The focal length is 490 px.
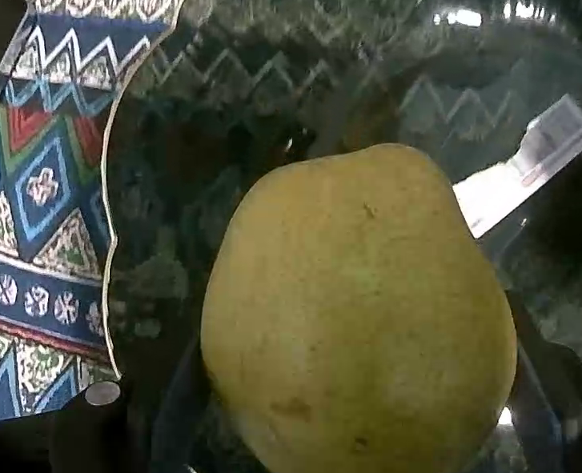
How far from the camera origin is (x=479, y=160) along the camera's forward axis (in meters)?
0.155

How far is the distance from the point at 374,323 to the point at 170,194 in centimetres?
11.0

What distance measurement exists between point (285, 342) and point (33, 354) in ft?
0.416

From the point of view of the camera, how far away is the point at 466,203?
0.507 ft

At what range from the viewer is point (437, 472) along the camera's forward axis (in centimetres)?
7.5

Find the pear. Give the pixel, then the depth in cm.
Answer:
(357, 334), 7.0 cm

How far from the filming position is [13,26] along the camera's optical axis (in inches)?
6.59

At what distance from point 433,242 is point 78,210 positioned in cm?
13.4

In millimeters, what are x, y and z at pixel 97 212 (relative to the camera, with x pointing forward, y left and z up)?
(166, 69, 7)

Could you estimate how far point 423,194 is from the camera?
0.263 feet

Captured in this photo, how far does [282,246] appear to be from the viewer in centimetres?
7.8

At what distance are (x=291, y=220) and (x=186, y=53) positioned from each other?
0.117 meters

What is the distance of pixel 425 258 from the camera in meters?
0.075

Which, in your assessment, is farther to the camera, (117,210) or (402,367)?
(117,210)

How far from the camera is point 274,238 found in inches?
3.14

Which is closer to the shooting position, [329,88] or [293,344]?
[293,344]

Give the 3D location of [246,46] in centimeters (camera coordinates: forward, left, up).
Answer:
(16.8, 1.7, 6.8)

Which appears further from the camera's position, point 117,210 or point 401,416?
point 117,210
